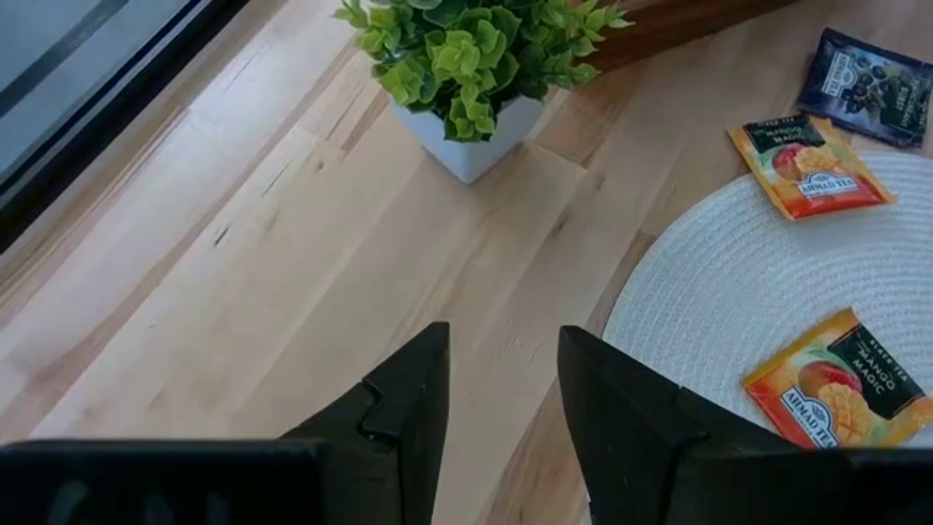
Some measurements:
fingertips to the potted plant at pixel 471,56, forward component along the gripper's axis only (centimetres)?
8.3
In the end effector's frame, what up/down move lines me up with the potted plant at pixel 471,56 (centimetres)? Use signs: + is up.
6.8
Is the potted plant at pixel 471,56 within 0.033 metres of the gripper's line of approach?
No.
